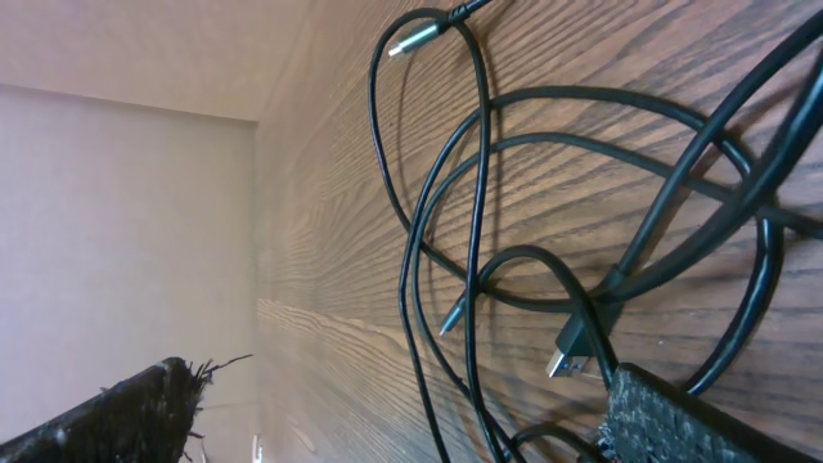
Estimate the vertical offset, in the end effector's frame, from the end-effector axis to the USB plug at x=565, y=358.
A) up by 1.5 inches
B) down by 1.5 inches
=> B)
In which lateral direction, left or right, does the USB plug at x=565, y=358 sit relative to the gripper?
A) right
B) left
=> A)
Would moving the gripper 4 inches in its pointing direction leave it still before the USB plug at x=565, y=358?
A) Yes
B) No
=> B)
